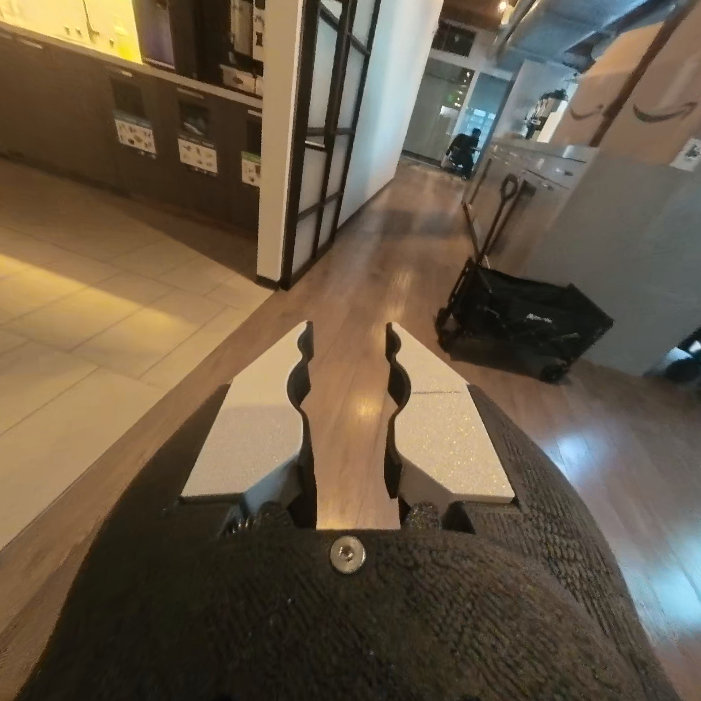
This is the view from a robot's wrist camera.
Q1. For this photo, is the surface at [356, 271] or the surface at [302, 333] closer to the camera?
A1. the surface at [302, 333]

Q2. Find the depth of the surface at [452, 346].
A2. 179 centimeters

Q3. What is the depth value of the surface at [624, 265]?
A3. 170 centimeters

